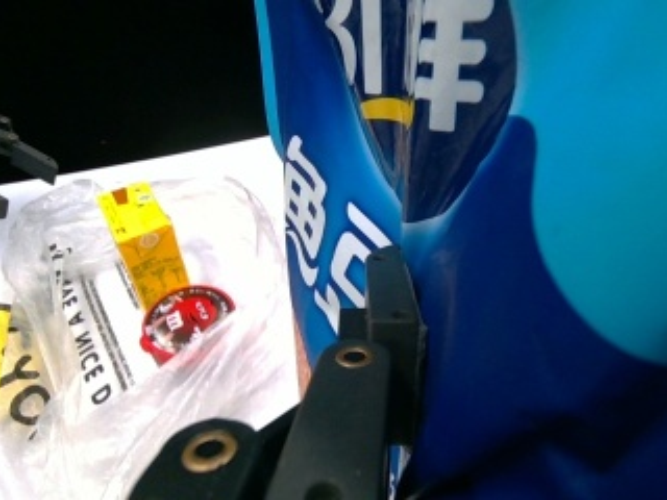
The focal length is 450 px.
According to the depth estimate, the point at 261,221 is 34.8 cm from the camera.
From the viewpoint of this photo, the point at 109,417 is 29.3 cm away.
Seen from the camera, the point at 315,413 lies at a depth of 5.8 cm.
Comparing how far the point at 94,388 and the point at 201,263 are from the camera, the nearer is the point at 94,388.
